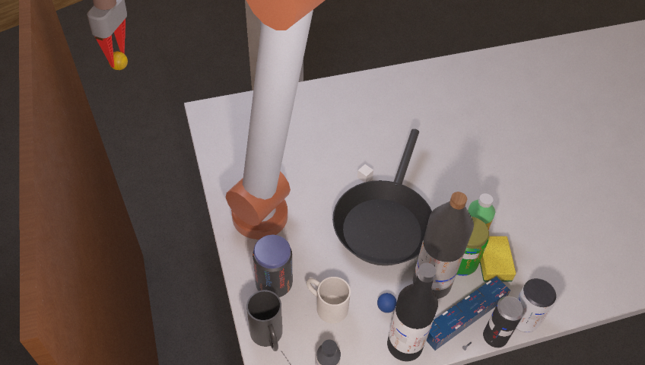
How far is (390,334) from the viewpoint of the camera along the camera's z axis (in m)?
1.29

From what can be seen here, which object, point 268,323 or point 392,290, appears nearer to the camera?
point 268,323

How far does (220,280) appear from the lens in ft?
7.29

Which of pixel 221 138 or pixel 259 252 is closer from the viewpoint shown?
pixel 259 252

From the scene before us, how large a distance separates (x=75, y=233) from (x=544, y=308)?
0.91 meters

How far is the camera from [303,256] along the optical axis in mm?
1465

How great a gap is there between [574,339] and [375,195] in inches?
40.44

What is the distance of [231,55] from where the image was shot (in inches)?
117.07

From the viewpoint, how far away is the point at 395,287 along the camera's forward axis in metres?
1.42

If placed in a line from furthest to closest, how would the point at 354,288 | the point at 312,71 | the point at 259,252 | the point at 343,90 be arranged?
the point at 312,71 > the point at 343,90 > the point at 354,288 > the point at 259,252

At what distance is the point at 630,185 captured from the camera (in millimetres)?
1627

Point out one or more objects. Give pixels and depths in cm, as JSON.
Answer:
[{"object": "bottle", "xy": [413, 316], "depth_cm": 116.6}]

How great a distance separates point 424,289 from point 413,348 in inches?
7.85

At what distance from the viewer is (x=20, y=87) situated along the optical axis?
103.3 cm

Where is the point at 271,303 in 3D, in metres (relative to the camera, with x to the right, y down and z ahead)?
(-0.106, 0.249, 1.309)

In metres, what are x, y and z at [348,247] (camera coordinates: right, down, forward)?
(0.060, 0.149, 1.459)

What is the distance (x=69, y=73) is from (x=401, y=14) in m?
2.09

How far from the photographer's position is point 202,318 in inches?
83.87
